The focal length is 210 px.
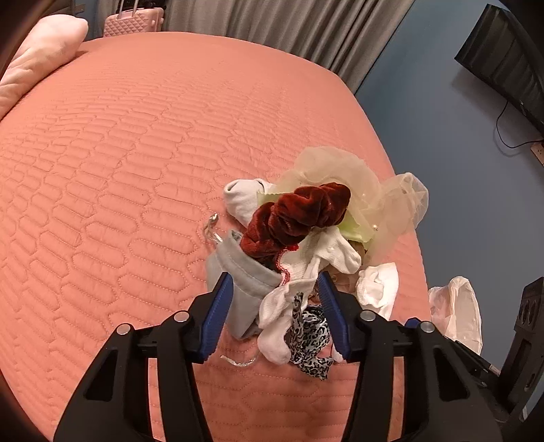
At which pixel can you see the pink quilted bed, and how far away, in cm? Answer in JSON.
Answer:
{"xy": [119, 153], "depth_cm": 20.5}

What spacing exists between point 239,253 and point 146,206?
4.77 inches

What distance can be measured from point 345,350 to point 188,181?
222mm

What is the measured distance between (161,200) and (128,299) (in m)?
0.11

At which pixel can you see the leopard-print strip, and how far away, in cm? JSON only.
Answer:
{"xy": [311, 337], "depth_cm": 14.8}

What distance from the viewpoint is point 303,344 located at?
147mm

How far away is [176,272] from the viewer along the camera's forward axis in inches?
6.58

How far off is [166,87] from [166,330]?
443 mm

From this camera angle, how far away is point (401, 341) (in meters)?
0.06

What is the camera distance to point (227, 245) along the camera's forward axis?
6.07 inches

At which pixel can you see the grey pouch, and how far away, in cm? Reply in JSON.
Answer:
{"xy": [245, 289], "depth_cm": 14.2}

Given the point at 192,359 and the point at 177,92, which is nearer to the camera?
the point at 192,359

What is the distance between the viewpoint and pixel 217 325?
0.08 m

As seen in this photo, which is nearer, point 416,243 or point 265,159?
point 265,159

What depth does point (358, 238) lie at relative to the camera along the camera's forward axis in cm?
16.7

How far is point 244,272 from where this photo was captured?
0.14 meters

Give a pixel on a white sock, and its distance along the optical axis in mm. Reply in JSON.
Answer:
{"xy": [279, 313], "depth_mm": 132}

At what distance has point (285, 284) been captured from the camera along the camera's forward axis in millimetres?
134

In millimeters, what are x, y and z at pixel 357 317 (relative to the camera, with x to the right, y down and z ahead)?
(34, 39, 77)

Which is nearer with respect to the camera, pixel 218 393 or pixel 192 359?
pixel 192 359

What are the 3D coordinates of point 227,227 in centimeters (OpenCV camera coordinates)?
(-5.0, 0.5, 20.9)
